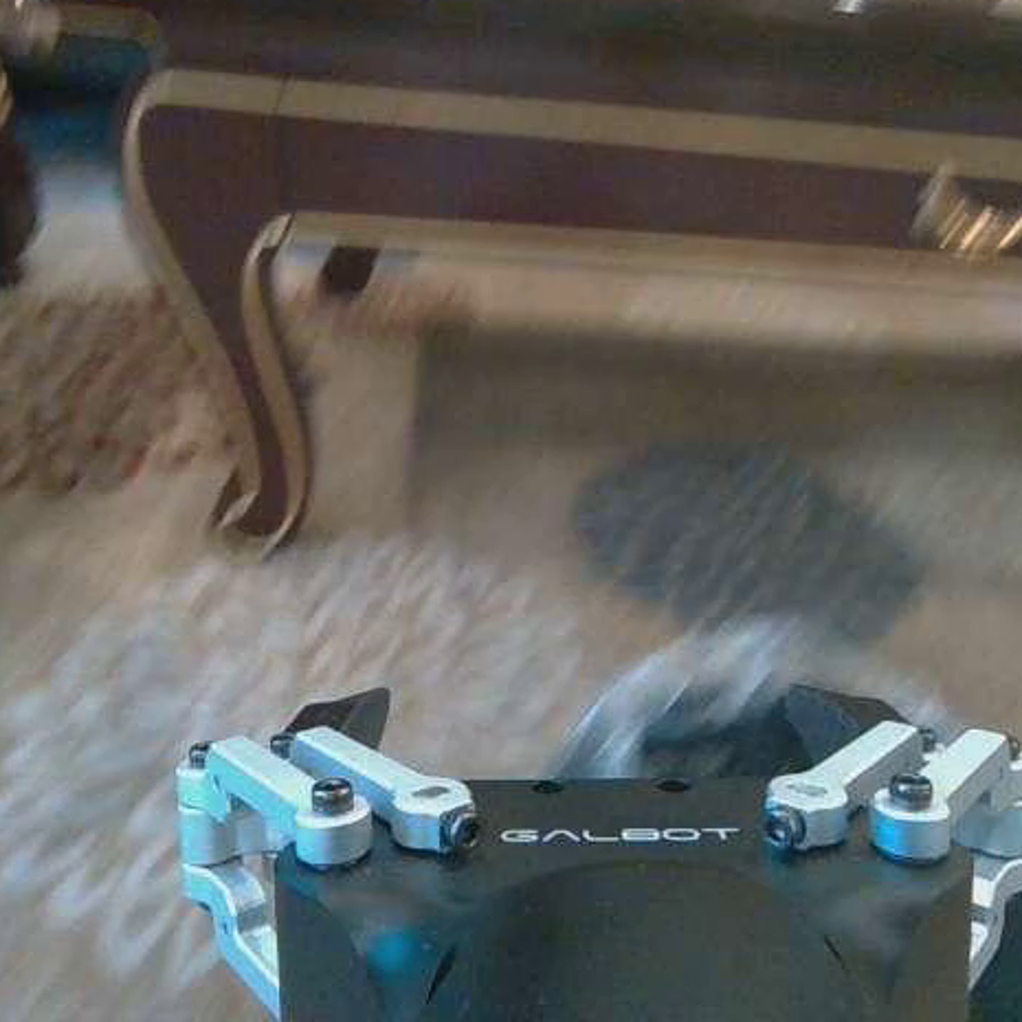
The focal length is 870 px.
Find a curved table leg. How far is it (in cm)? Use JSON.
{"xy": [198, 163], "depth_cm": 63.0}
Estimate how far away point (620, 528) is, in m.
0.926
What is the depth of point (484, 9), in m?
0.584
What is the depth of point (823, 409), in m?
1.218
